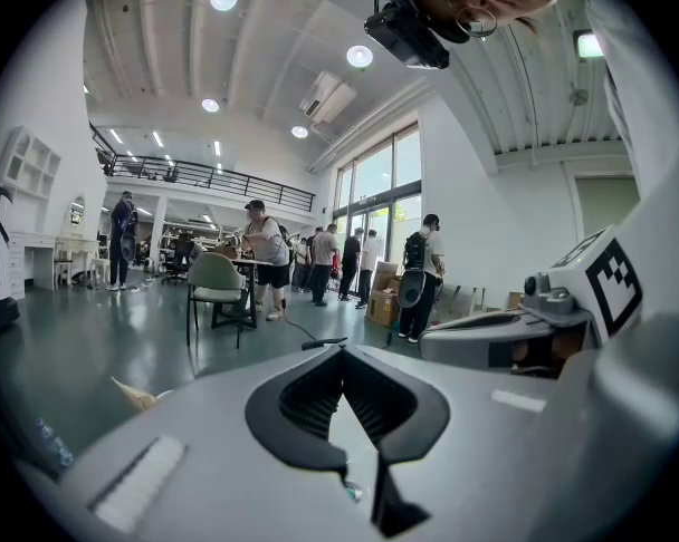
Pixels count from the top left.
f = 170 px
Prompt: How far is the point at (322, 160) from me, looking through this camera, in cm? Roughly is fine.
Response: Roughly 567 cm

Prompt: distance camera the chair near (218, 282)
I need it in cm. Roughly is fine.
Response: Roughly 114 cm

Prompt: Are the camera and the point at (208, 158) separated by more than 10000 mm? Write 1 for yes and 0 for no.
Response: 0

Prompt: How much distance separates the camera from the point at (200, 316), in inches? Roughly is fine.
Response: Roughly 66 in

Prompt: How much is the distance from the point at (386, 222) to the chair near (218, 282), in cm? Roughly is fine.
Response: Roughly 373 cm

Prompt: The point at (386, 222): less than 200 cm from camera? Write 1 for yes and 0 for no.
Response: 0

